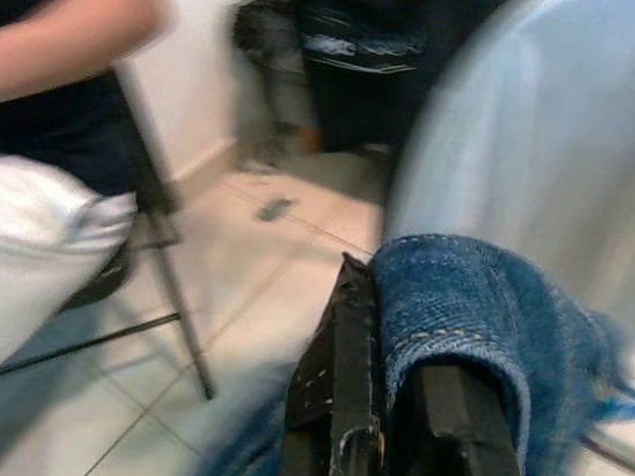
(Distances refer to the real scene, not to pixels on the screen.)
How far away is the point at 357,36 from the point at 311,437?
0.967m

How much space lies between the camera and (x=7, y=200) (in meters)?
0.443

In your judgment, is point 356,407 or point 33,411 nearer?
point 356,407

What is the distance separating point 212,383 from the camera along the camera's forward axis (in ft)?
2.697

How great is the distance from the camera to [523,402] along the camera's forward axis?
65 millimetres

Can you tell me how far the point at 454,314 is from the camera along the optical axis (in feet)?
0.224

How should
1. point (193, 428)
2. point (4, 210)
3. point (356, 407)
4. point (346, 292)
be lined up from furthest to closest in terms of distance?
1. point (193, 428)
2. point (4, 210)
3. point (346, 292)
4. point (356, 407)

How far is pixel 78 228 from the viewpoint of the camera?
511 mm

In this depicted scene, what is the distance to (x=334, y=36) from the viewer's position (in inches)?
37.03

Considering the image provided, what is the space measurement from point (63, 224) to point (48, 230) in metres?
0.017

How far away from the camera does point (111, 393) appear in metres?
0.834

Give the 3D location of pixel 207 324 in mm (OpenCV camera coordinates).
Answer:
(-205, 161, 881)

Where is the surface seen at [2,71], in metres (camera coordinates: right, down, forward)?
(-0.275, -0.146, 0.406)

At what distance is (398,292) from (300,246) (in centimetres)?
90.8

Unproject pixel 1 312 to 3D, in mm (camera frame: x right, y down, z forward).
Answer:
(-311, 73, 464)

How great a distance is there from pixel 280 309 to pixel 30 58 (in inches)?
23.13

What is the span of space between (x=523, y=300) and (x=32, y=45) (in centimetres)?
47.2

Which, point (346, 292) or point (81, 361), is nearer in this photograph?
point (346, 292)

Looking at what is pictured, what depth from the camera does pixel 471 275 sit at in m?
0.082

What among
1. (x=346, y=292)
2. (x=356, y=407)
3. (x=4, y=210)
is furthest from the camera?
(x=4, y=210)

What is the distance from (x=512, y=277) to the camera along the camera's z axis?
3.81 inches

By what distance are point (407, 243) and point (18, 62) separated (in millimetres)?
455

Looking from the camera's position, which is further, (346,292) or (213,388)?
(213,388)
